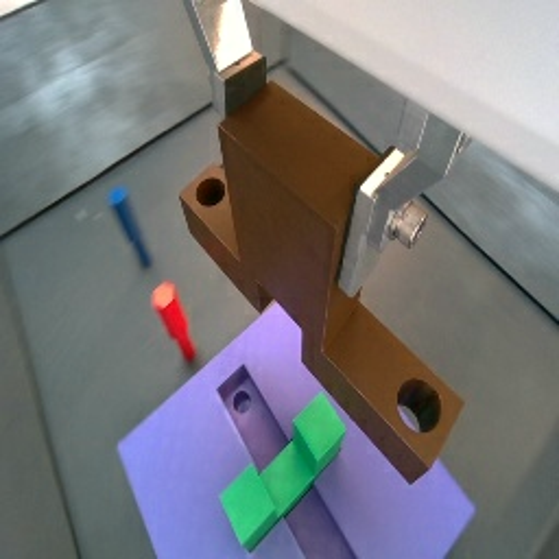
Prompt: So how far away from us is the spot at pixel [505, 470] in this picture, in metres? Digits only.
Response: 0.346

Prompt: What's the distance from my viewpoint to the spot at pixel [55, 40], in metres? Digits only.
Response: 0.519

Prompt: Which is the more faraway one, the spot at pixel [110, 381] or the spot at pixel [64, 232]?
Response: spot at pixel [64, 232]

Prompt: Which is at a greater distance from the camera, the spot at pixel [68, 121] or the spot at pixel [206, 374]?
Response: spot at pixel [68, 121]

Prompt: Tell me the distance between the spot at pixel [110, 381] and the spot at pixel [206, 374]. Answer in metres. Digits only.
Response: 0.142

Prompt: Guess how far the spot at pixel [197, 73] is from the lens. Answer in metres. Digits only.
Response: 0.607

